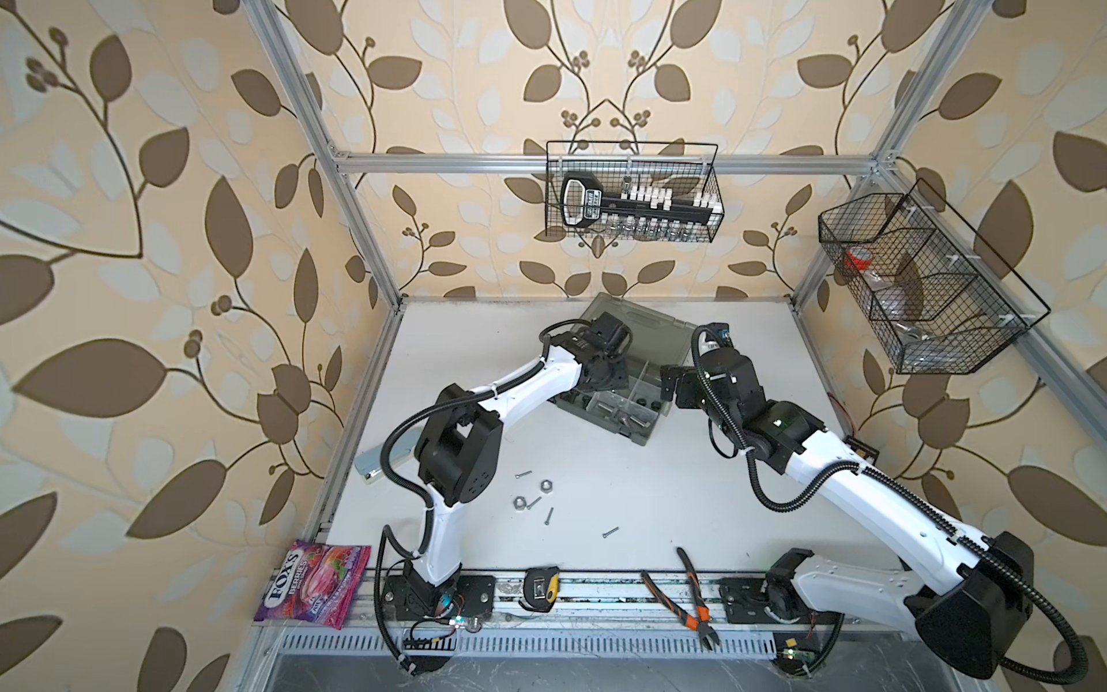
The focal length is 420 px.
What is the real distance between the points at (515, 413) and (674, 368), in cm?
29.0
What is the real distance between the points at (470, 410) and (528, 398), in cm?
7.7
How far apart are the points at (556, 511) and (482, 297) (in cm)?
66.5
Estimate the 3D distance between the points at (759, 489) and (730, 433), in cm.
8.1
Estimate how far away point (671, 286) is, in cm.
122.5
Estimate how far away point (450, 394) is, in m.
0.53
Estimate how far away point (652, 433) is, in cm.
93.8
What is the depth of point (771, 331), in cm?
116.4
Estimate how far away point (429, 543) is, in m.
0.59
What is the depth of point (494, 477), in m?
0.57
